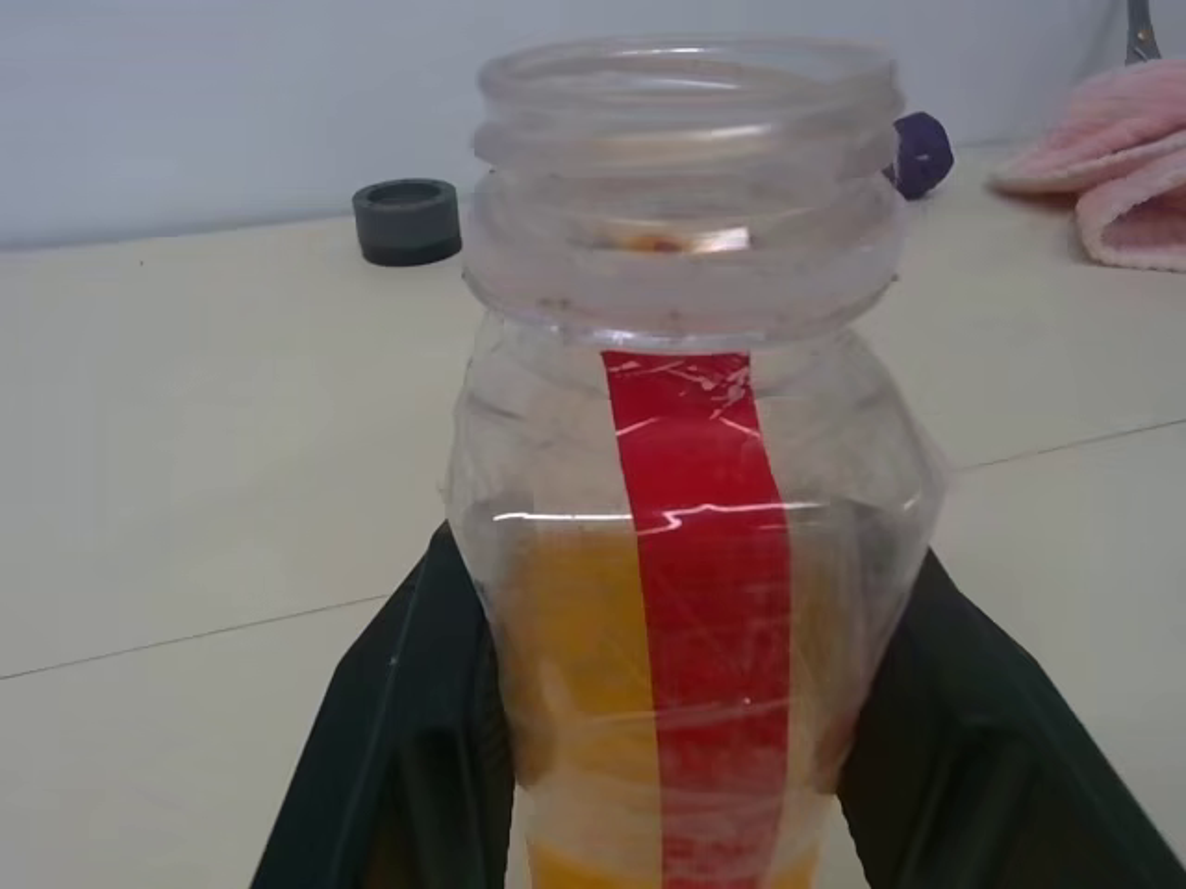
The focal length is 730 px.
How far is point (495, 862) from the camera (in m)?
0.069
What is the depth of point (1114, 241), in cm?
42.6
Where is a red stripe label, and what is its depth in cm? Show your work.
Position in the image: (706, 500)
Edges: (647, 624), (791, 607)
Span in the image = √((791 − 647)² + (624 − 607)²) = 145 px
Real span ≈ 1.2 cm
Depth = focal length × real span / span in the image = 730 × 1.2 / 145 = 6.0 cm
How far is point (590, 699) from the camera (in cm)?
6.4
